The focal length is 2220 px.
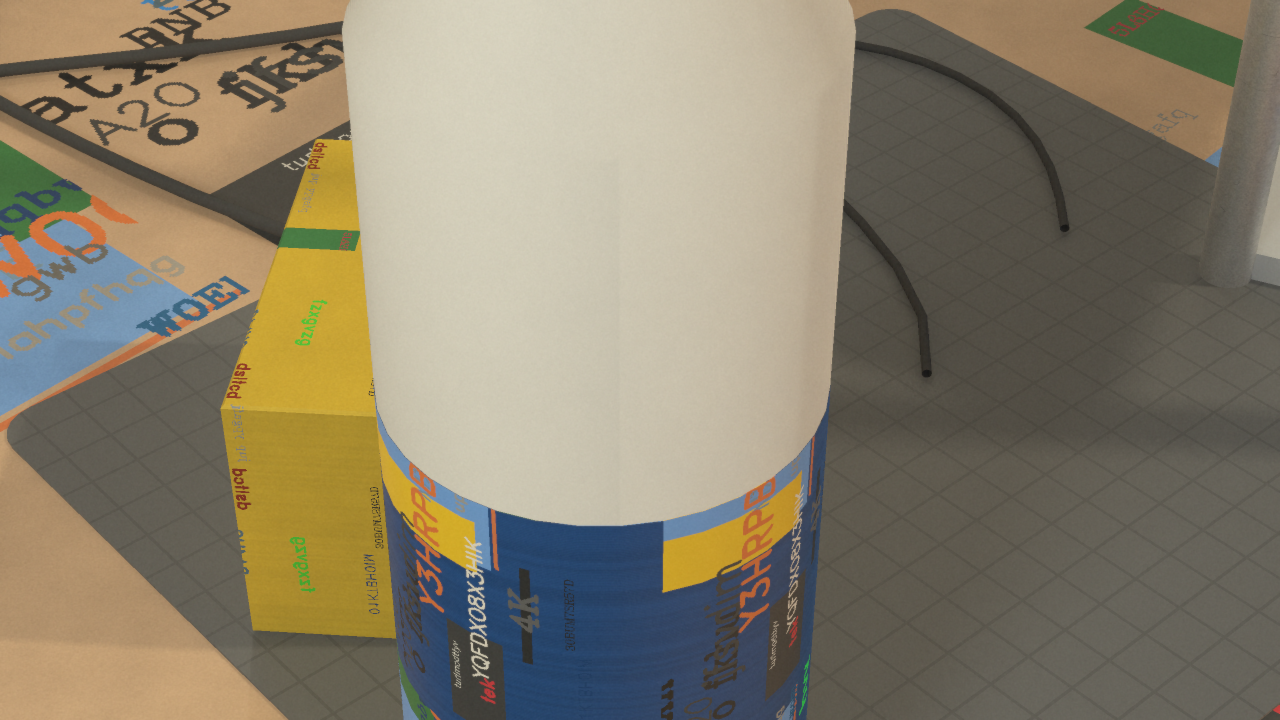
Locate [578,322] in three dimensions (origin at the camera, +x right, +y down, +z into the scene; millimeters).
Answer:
(-10, -6, 367)

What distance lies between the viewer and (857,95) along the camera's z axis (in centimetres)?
80.6

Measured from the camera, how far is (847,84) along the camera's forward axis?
376mm

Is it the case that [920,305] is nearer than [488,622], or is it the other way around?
[488,622]

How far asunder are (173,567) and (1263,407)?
1.060 ft

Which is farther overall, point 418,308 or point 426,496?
point 426,496

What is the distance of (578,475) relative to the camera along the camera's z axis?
15.28 inches

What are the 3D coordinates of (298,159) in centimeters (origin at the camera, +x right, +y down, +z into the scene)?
(-11.9, -7.0, 77.3)

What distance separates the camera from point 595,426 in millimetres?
381

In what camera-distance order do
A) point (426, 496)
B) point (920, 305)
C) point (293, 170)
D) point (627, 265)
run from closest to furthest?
point (627, 265)
point (426, 496)
point (920, 305)
point (293, 170)

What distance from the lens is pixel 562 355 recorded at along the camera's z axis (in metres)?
0.37

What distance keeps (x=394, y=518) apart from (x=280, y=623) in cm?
17.1

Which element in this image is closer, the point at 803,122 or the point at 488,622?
the point at 803,122

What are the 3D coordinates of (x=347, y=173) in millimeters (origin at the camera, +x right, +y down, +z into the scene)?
(-82, -52, 624)

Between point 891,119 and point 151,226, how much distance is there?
261 millimetres

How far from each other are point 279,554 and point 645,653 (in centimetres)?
18.2

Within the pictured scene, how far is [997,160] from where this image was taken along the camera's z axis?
0.77 metres

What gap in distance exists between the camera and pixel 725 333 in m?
0.38

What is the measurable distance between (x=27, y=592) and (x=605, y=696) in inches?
9.52

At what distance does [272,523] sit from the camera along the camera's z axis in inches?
22.28

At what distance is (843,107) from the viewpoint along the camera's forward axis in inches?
14.82

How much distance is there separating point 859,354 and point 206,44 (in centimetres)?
29.1

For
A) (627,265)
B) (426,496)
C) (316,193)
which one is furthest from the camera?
(316,193)
